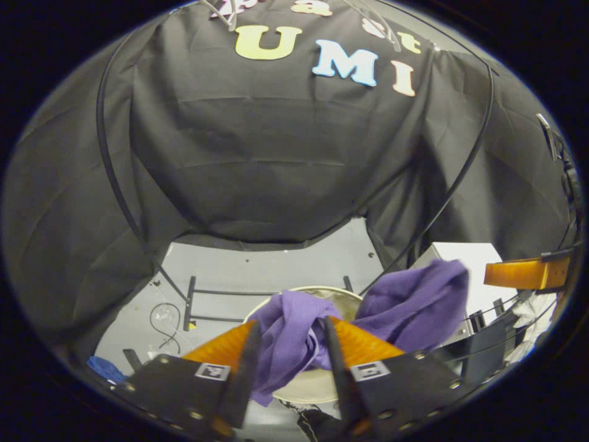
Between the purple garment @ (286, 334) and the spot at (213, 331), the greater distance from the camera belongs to the spot at (213, 331).
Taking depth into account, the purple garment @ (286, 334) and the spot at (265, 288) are 89.0 cm apart.
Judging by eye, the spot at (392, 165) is 116.1 cm from the camera.
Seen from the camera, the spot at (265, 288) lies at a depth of 94.0 cm.
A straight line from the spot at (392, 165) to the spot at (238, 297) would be 130.6 cm long.
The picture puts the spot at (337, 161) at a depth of 102.1 cm.
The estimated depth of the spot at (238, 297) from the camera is 87.6 cm.
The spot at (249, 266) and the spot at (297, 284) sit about 28.7 cm from each other.
